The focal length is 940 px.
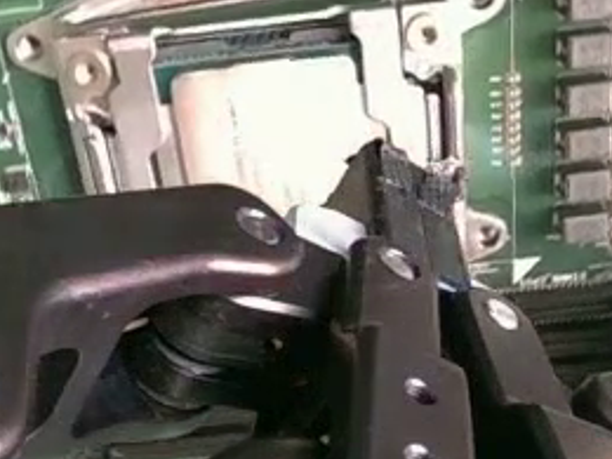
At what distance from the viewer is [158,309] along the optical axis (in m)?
0.11

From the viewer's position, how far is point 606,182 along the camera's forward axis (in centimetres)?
20.6

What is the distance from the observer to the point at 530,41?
0.648 ft

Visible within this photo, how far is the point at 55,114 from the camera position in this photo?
203 millimetres

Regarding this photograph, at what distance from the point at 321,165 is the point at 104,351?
0.348 ft

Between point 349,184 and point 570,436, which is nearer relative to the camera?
point 570,436

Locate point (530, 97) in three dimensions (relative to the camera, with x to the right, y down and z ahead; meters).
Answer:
(0.049, -0.029, 0.203)

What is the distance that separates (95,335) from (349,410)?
0.03 meters

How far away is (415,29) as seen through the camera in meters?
0.19

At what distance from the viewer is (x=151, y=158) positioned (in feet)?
0.66

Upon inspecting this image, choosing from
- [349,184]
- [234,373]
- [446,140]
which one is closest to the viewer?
[234,373]

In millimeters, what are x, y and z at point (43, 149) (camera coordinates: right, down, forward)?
(-58, -18, 206)

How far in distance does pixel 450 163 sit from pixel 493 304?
0.07 metres

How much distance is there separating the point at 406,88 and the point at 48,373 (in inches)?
4.59

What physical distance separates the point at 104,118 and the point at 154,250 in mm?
103

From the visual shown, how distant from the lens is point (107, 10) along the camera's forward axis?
19.0 cm

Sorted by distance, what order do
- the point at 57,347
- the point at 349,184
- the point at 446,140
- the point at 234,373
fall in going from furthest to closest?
1. the point at 446,140
2. the point at 349,184
3. the point at 234,373
4. the point at 57,347

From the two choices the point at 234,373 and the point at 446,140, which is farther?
the point at 446,140

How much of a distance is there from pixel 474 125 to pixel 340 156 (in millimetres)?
31

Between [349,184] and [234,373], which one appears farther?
[349,184]

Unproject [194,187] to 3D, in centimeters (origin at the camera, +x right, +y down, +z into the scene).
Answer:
(-1.4, -0.5, 11.7)

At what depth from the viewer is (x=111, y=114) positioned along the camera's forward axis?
7.75 inches

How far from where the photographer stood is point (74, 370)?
99 millimetres
